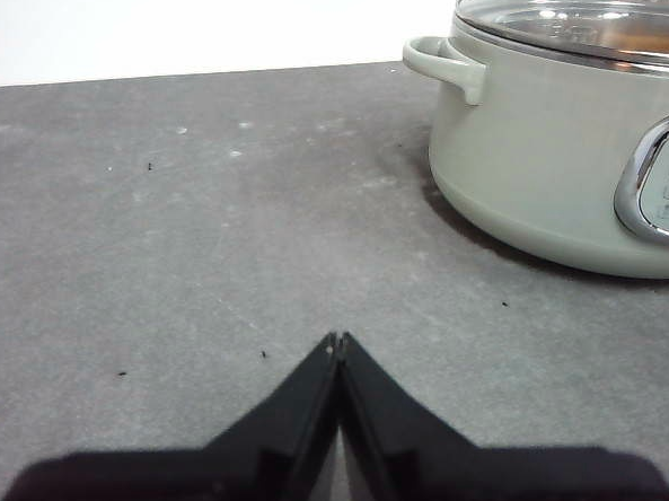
Let me know the depth of the spot at (276, 330).
A. 11.4 inches
B. 17.5 inches
Answer:
A
i need the depth for the spot at (80, 199)
A. 7.6 inches
B. 73.9 inches
C. 16.2 inches
D. 34.6 inches
Answer:
C
I want to know how far the spot at (513, 222) is from the camera.
A. 12.5 inches
B. 6.1 inches
Answer:
A
Estimate the real-world distance between the spot at (276, 330) and the spot at (80, 199).
A. 4.2 inches
B. 39.5 inches
C. 18.7 inches
D. 8.9 inches
Answer:
D
How far off is the spot at (123, 400) from whoever took this picture?
A. 4.6 inches
B. 9.9 inches
C. 21.0 inches
D. 2.2 inches
Answer:
B
How far would I have to move to get from the spot at (2, 409) to the spot at (528, 406) in a straight line?
A. 21.0 inches
B. 14.4 inches
C. 9.9 inches
D. 6.8 inches
Answer:
C
How far does the spot at (2, 409) lie from the point of view of this shot?
A. 5.6 inches
B. 9.7 inches
Answer:
B
Find the distance between the spot at (528, 406) and the camera.
A. 4.8 inches
B. 2.4 inches
C. 9.8 inches
Answer:
C
